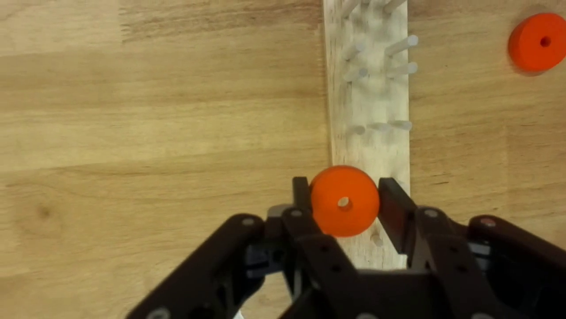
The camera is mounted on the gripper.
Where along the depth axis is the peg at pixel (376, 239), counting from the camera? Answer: 23.8 cm
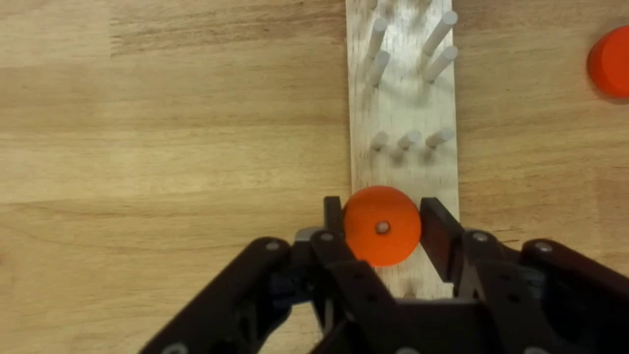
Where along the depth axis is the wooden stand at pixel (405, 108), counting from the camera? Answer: 18.7 cm
